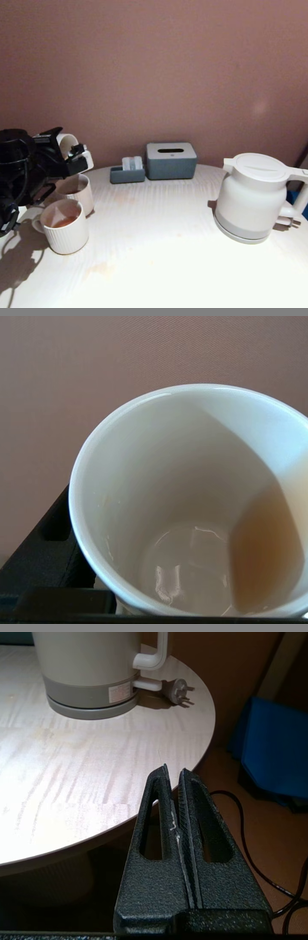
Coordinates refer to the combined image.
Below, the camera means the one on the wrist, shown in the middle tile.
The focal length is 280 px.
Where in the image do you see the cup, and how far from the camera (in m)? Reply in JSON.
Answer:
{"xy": [216, 457], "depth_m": 0.130}

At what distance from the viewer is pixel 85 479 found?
0.294 feet

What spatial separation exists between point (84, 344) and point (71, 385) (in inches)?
1.79

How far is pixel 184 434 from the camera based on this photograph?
0.396 ft

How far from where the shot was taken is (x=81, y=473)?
0.088 m

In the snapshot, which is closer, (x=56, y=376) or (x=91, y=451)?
(x=91, y=451)

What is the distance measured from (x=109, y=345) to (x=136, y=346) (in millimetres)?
27

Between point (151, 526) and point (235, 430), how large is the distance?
6.9cm

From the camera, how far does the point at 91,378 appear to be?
302 millimetres

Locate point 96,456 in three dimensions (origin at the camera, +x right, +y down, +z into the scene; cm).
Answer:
(-2.0, -0.5, 9.6)

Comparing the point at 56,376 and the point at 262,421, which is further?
the point at 56,376

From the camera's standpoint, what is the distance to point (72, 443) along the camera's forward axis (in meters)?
0.346

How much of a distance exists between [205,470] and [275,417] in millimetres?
45

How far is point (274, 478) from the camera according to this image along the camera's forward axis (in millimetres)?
118

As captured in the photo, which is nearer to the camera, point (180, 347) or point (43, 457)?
point (180, 347)

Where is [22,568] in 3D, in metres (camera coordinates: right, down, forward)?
(-0.036, 0.027, 0.077)

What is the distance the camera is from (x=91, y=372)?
11.73 inches

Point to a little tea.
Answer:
(269,547)

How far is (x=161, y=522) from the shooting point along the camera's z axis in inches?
6.08
